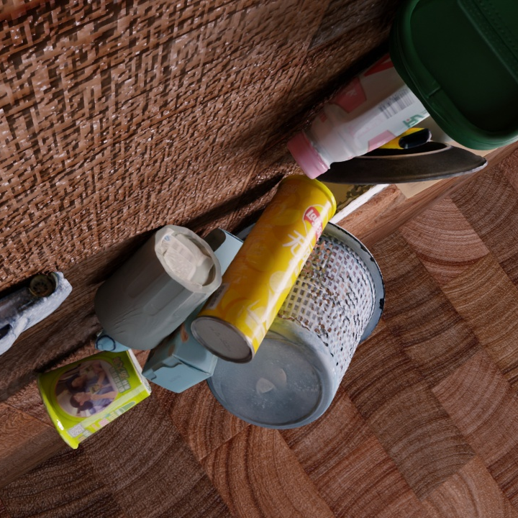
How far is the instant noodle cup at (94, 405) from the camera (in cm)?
88.6
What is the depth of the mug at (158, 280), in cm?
65.6
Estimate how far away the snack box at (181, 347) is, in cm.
72.3
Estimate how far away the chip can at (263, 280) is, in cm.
69.1
